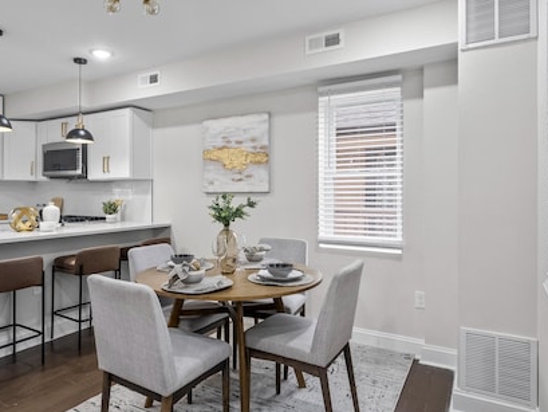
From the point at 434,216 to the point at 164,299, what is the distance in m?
2.42

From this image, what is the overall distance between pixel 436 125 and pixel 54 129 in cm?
449

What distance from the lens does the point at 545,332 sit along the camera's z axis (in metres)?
2.15

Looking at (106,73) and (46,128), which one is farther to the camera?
(46,128)

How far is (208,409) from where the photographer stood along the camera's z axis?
240 centimetres

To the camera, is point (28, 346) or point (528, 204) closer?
point (528, 204)

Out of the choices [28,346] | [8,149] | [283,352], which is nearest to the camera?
[283,352]

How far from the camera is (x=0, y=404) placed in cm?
235

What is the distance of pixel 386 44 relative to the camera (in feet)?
10.0

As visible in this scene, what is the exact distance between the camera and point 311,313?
3931 millimetres

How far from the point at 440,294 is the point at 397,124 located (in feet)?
4.54

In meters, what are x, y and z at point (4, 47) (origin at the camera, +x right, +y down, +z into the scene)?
(-2.43, -1.43, 3.41)

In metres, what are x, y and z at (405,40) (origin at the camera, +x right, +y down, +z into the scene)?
(0.92, -1.18, 3.00)

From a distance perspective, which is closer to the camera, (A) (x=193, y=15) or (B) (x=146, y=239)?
(A) (x=193, y=15)

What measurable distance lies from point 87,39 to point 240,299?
2729 mm

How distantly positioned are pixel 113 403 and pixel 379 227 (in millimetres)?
2425

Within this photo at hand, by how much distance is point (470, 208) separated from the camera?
2.51 metres

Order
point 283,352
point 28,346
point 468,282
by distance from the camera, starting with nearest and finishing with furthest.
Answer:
1. point 283,352
2. point 468,282
3. point 28,346

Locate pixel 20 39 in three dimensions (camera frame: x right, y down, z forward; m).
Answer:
(-2.17, -1.43, 3.25)

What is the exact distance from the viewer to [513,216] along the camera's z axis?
2.42 meters

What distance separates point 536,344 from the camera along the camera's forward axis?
238 centimetres

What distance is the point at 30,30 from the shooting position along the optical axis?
10.1 ft

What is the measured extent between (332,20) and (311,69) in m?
0.39
